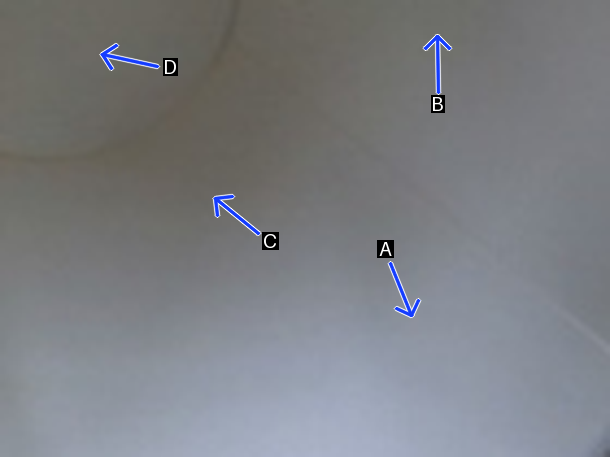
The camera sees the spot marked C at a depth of 14.3 centimeters.
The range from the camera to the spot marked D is 15.8 centimeters.
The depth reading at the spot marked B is 10.3 centimeters.
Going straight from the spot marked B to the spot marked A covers 3.0 centimeters.
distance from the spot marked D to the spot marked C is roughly 3.6 centimeters
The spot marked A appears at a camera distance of 10.7 centimeters.
